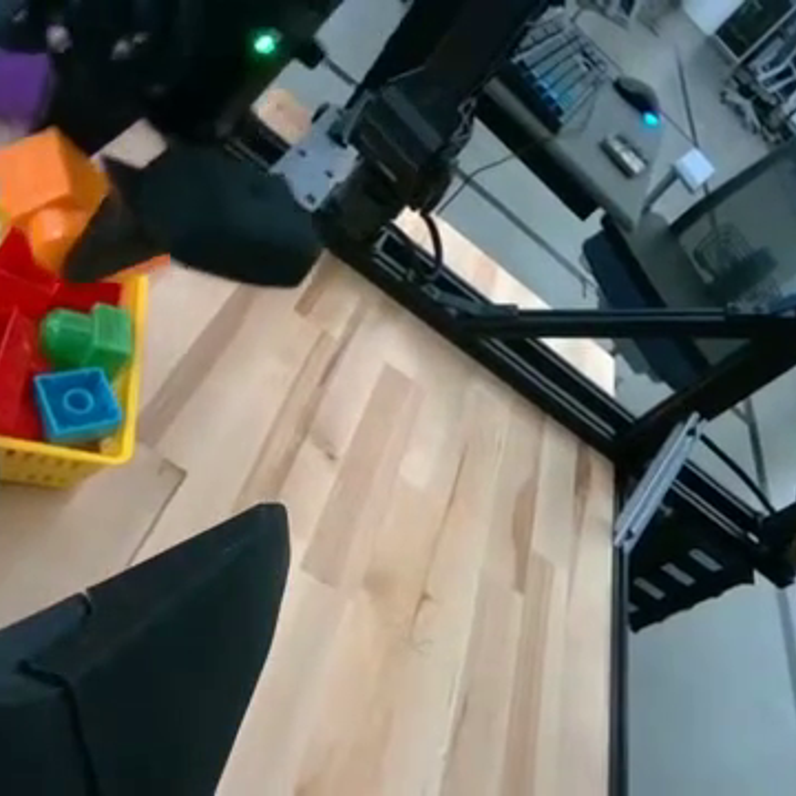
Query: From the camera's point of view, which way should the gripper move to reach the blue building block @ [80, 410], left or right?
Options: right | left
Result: left
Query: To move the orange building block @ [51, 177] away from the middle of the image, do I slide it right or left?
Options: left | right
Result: left
